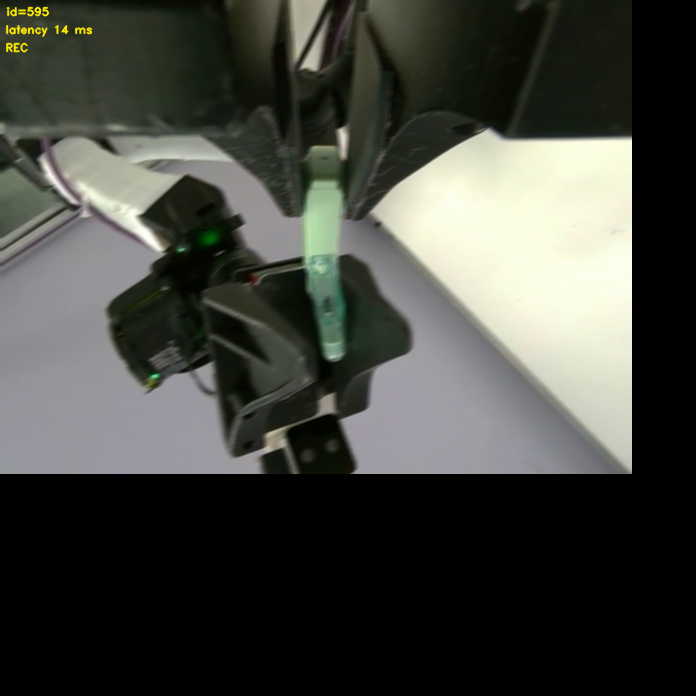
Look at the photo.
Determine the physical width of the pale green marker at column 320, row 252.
~0.013 meters.
